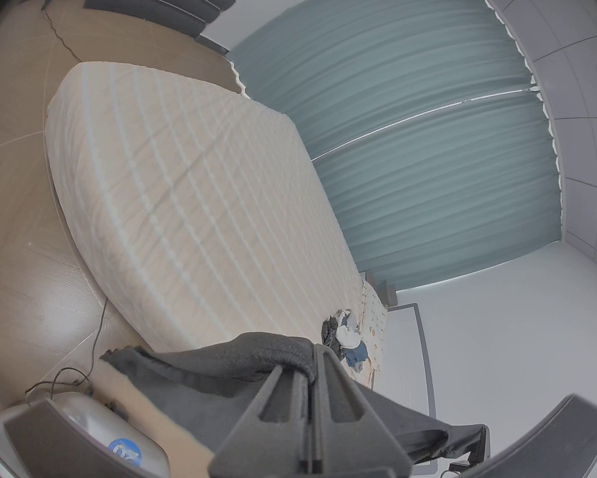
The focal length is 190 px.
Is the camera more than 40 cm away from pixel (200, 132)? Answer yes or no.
Yes
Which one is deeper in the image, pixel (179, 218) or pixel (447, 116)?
Pixel (447, 116)
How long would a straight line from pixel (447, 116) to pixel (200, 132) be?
189.7 cm
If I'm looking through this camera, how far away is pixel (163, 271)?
34.2 cm
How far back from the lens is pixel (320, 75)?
146.5 cm
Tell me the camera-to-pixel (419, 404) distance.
79.3 cm
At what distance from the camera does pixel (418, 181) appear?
152.7 cm
